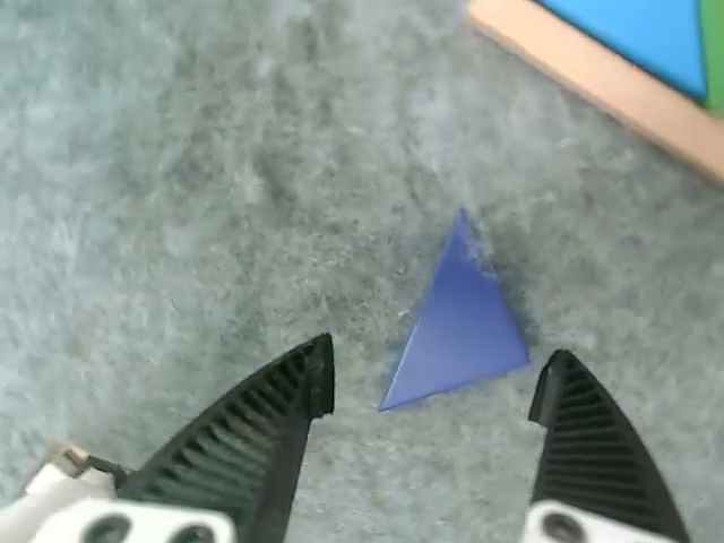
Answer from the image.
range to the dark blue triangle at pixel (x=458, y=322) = 154 mm
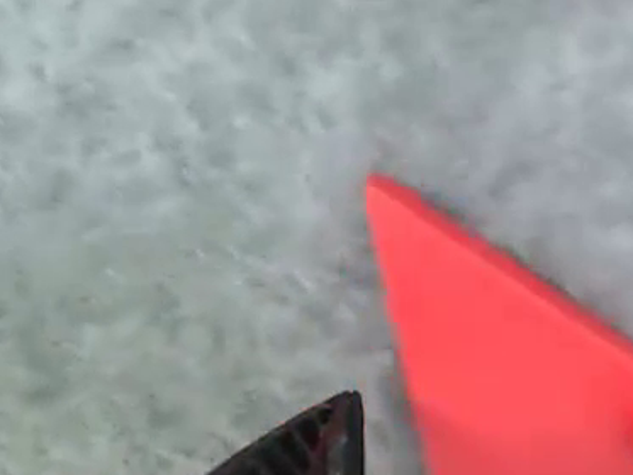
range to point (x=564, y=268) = 116 mm
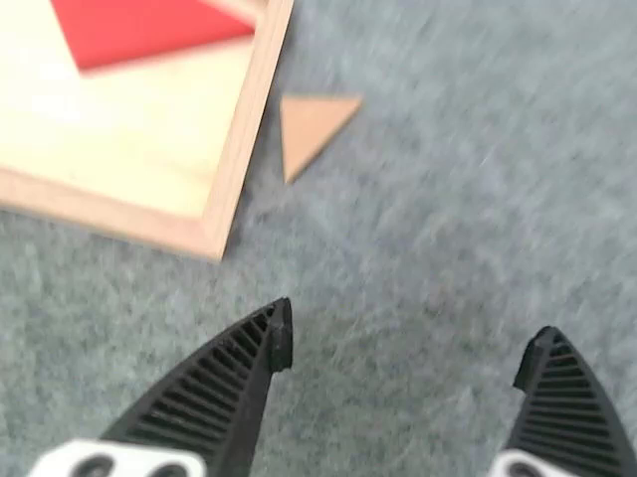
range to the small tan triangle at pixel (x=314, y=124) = 183 mm
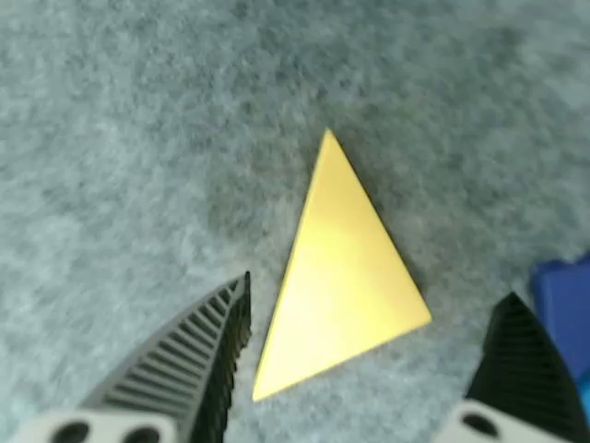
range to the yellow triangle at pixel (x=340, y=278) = 142 mm
